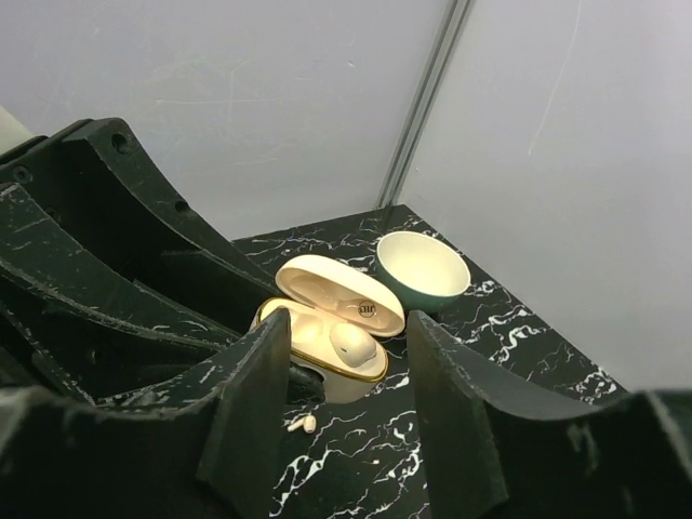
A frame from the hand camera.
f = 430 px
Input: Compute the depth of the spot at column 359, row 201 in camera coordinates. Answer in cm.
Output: 90.5 centimetres
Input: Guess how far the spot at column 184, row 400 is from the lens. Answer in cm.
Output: 7.3 centimetres
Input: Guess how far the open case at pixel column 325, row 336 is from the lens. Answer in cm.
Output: 15.5 centimetres
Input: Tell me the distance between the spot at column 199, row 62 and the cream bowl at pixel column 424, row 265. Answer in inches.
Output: 17.6 inches
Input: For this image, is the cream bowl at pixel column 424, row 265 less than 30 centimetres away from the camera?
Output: no
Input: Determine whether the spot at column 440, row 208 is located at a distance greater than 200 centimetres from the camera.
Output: no
